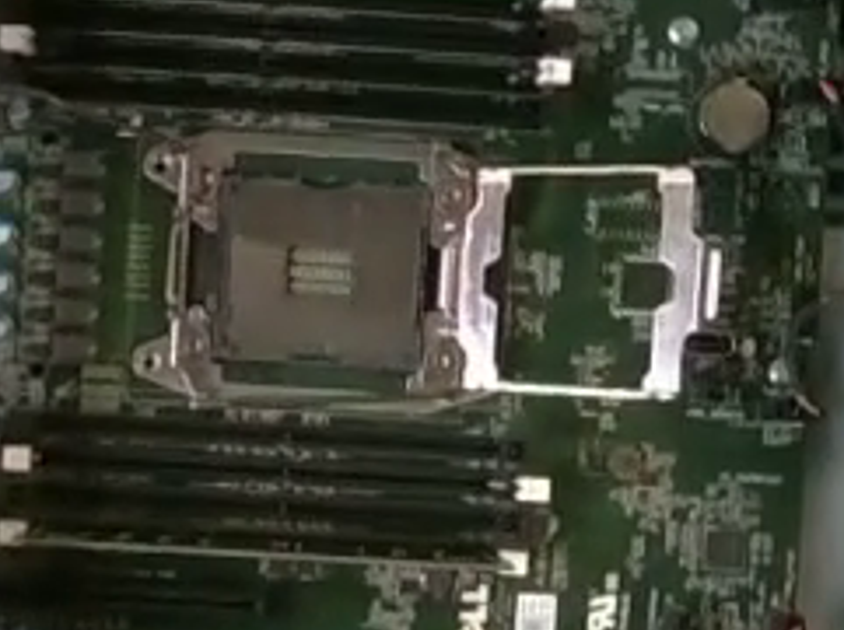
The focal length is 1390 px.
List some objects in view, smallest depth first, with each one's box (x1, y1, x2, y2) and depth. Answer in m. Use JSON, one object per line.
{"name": "black RAM slot", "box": [21, 60, 543, 130], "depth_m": 0.390}
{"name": "black RAM slot", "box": [39, 21, 532, 91], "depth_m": 0.391}
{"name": "black RAM slot", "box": [35, 438, 511, 494], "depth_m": 0.392}
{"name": "metal CPU socket", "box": [133, 130, 476, 399], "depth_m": 0.393}
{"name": "black RAM slot", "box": [0, 483, 532, 550], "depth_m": 0.394}
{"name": "black RAM slot", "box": [14, 522, 497, 570], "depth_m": 0.395}
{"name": "black RAM slot", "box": [7, 413, 522, 483], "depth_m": 0.396}
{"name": "black RAM slot", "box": [14, 462, 522, 522], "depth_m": 0.396}

